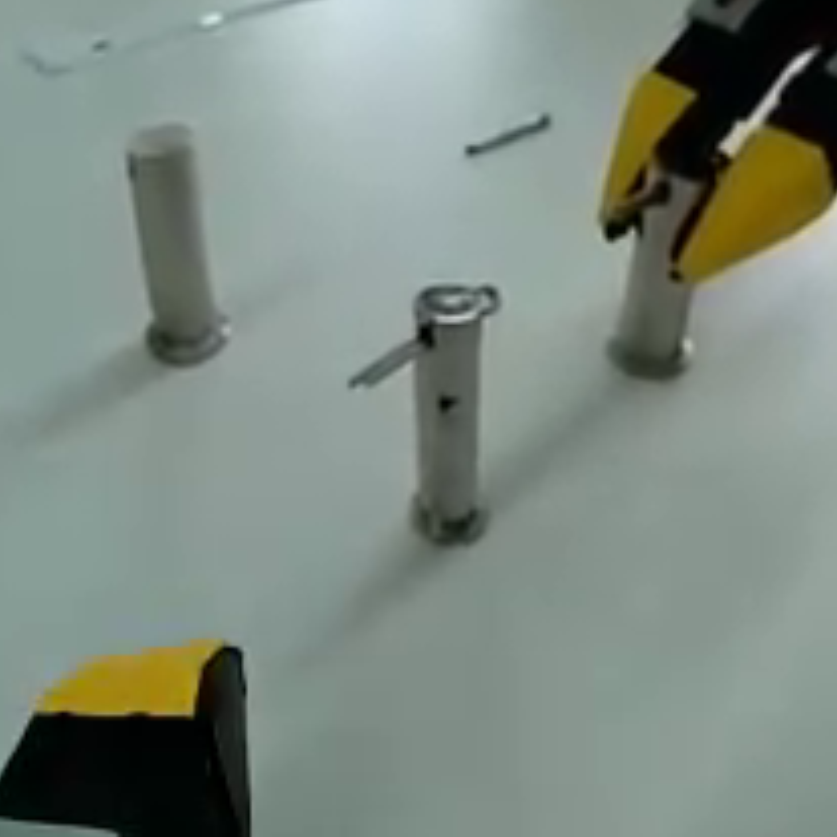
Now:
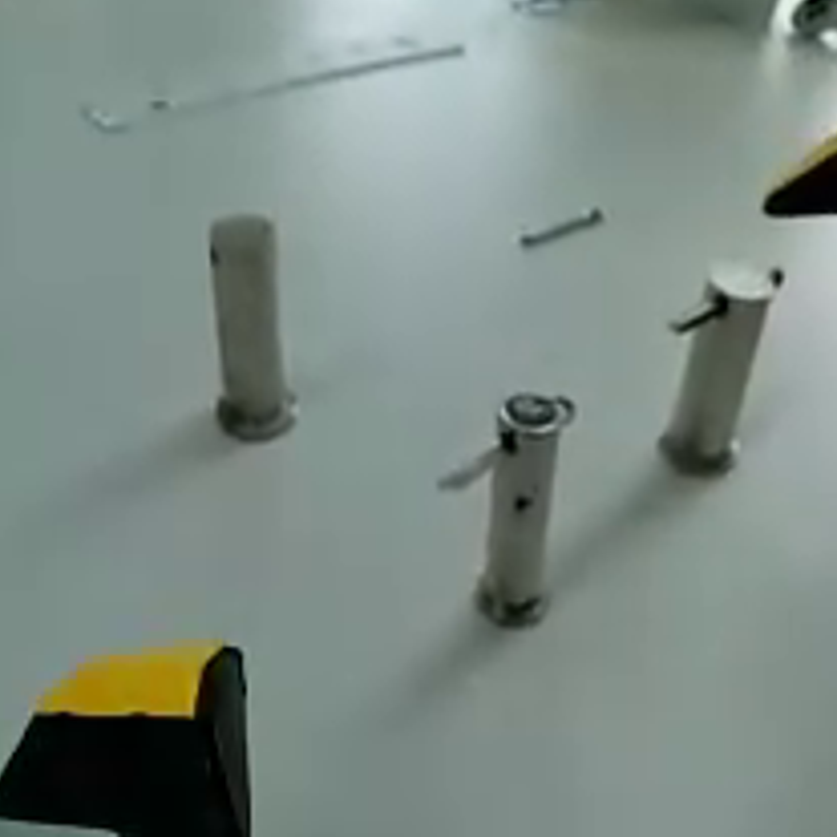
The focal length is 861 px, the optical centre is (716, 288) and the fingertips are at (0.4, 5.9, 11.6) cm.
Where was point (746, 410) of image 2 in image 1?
[695, 310]
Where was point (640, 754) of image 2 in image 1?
[590, 674]
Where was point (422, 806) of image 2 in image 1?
[360, 740]
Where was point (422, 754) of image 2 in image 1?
[368, 676]
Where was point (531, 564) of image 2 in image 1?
[465, 472]
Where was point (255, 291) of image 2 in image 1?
[175, 207]
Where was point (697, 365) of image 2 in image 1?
[640, 267]
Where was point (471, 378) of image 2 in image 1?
[408, 288]
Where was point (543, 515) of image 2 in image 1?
[472, 417]
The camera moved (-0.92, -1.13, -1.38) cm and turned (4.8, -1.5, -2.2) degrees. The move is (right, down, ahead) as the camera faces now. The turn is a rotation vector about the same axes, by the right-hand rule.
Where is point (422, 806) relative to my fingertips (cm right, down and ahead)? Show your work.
Same point in image 1: (360, 740)
Lens distortion: too large to triangulate
Estimated depth ≈ 15.0 cm
Right of the camera ≈ -6.2 cm
Down from the camera ≈ 11.0 cm
From the fingertips = (right, down, depth) - fingertips = (-6.2, 11.0, 15.0) - (0.4, 5.9, 11.6) = (-6.6, 5.1, 3.4) cm
Would closing now pinch that exact spot? no
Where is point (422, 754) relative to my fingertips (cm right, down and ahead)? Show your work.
Same point in image 1: (368, 676)
Lens distortion: too large to triangulate
Estimated depth ≈ 16.1 cm
Right of the camera ≈ -6.5 cm
Down from the camera ≈ 10.2 cm
From the fingertips = (right, down, depth) - fingertips = (-6.5, 10.2, 16.1) - (0.4, 5.9, 11.6) = (-6.9, 4.3, 4.5) cm
Would closing now pinch that exact spot? no
